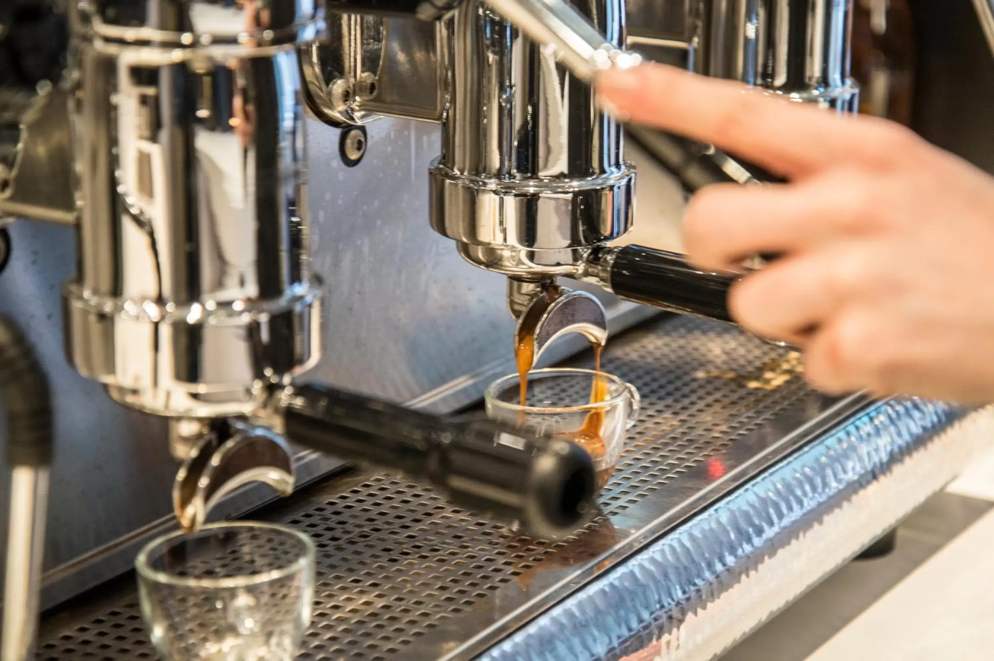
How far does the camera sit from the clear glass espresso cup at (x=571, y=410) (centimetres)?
95.9 centimetres.
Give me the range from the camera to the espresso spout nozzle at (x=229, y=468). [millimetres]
741 millimetres.
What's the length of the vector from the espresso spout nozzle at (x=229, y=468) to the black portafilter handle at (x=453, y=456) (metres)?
0.100 metres.
